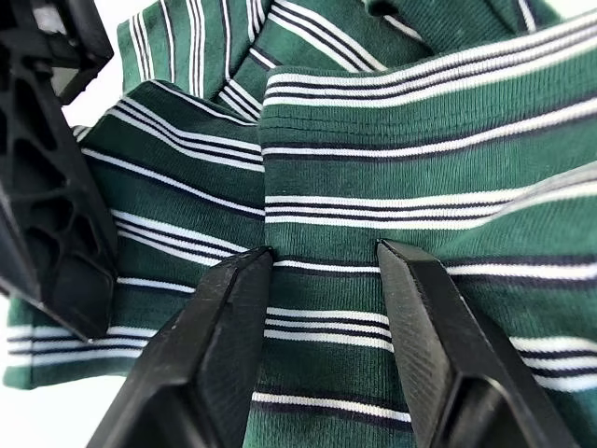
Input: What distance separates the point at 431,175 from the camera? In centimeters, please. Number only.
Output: 9.2
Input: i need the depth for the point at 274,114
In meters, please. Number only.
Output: 0.108
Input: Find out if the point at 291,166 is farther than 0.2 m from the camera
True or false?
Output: false
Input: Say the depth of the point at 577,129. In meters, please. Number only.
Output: 0.076
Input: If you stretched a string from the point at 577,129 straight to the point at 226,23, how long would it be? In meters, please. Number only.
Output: 0.167
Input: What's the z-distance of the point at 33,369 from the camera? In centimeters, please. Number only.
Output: 7.0
